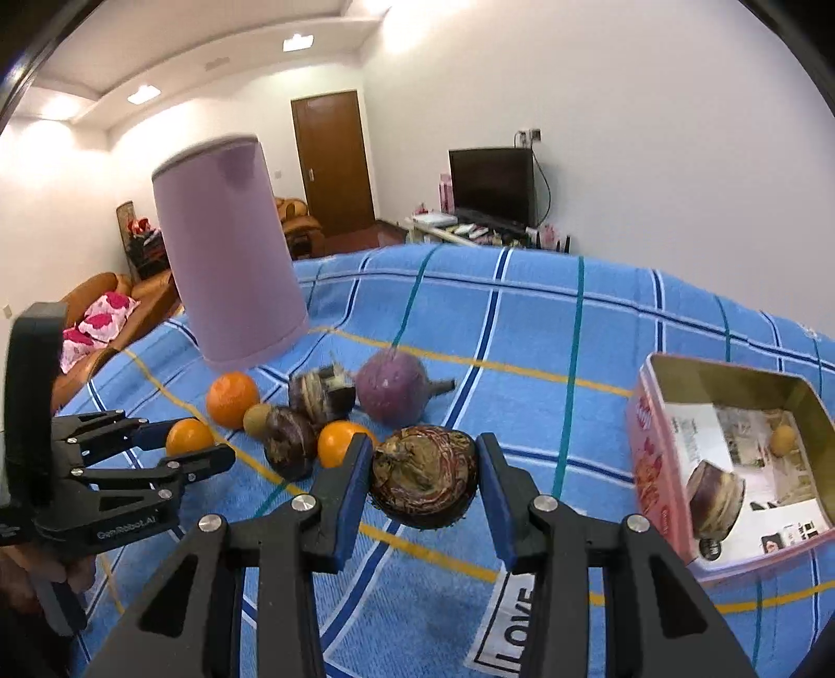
Operator: If the small yellowish round fruit at pixel column 256, row 415 is struck on the side facing away from the brown dried fruit at pixel column 424, row 472, which way does it get knocked from the camera's view, left or right?
Robot: right
Operator: Suppose you trimmed away the left half of the picture. Would most of the small yellowish round fruit at pixel column 256, row 415 remain?
Robot: no
